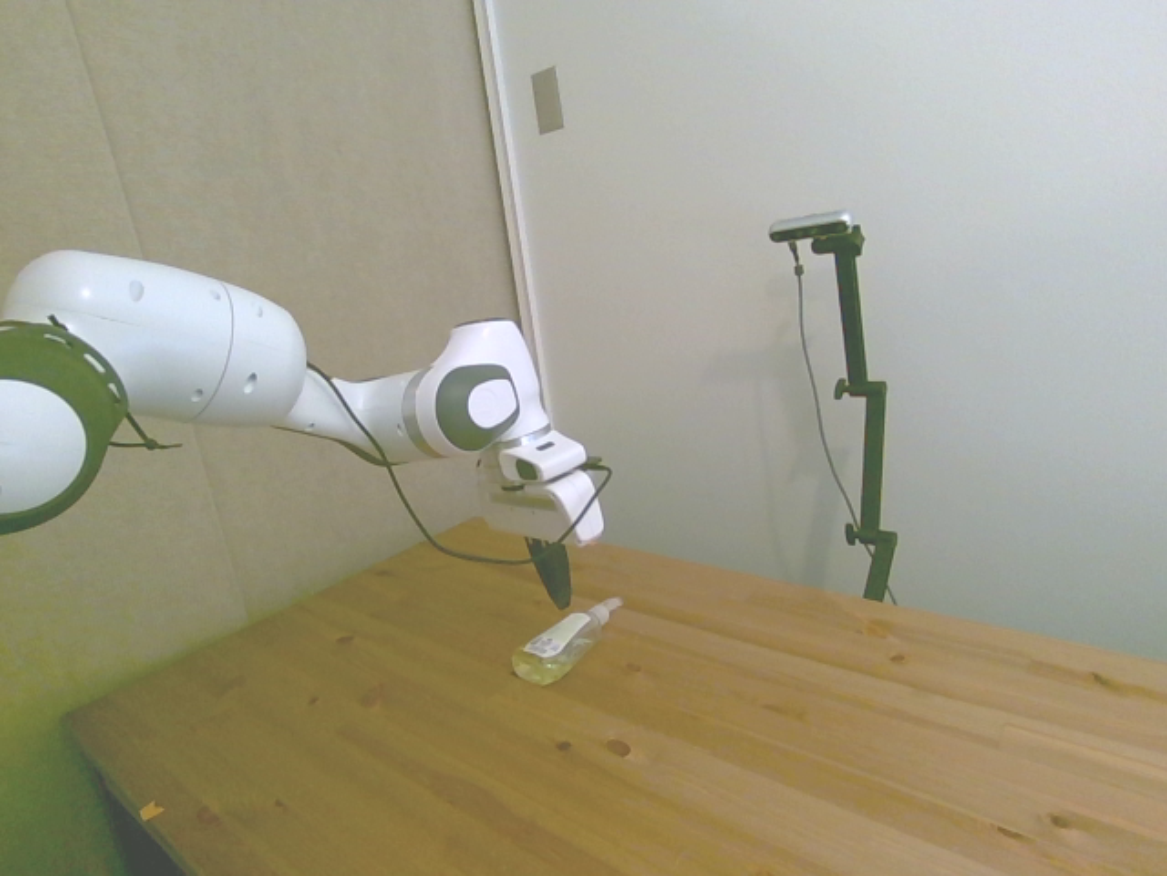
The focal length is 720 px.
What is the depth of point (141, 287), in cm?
46.8
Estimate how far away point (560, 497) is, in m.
0.753
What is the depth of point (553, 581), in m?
0.850
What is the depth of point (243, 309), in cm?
52.1
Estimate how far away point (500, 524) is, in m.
0.887
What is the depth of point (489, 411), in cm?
71.8
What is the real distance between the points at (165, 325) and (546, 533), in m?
0.448
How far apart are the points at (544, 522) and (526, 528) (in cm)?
4.4
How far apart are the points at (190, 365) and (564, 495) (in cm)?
37.7
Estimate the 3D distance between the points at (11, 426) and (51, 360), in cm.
4.5
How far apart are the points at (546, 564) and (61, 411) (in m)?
0.545
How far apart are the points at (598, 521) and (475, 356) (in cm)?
21.7
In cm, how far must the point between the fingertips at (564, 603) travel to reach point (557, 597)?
2.0
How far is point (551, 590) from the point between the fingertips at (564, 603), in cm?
2.5
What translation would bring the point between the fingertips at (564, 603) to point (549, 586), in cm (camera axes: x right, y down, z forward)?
-1.7, -2.2, -1.0
